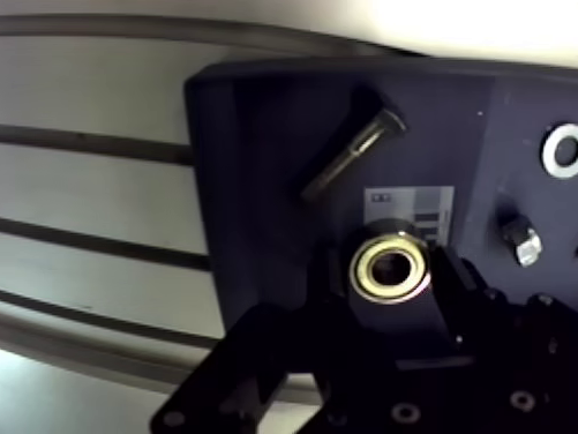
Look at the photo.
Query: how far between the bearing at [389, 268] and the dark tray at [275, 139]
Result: Roughly 7.0cm in a straight line.
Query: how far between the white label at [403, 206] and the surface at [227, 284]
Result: Roughly 7.4cm in a straight line.
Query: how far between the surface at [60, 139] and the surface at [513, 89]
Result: Roughly 18.9cm in a straight line.
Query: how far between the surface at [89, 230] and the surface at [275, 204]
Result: Roughly 9.1cm in a straight line.
